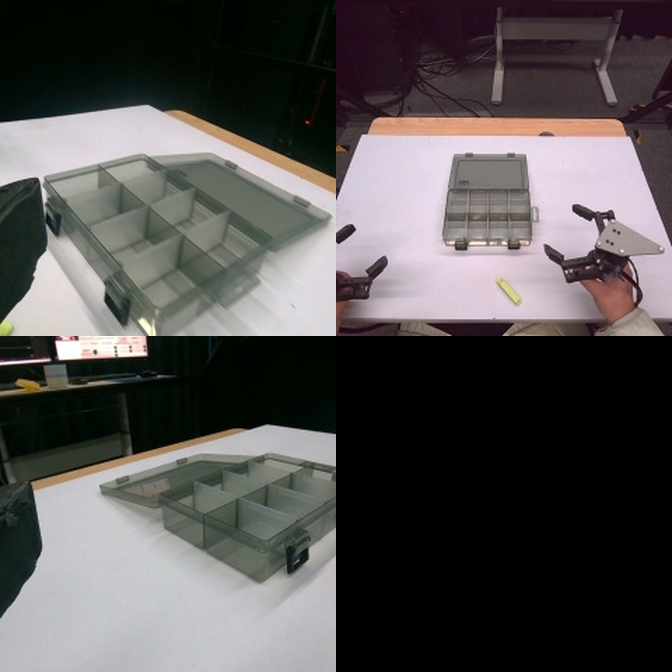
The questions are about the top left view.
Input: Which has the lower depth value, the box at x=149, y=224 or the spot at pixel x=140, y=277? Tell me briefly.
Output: Should be the spot at pixel x=140, y=277.
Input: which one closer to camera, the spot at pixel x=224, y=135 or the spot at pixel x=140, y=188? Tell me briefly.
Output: The spot at pixel x=140, y=188, I think.
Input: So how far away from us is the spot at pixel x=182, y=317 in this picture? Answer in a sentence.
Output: Its depth is about 21.6 cm.
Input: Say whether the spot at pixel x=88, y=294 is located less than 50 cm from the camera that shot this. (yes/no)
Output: yes
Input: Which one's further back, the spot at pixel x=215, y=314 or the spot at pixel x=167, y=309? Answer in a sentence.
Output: It's the spot at pixel x=215, y=314.
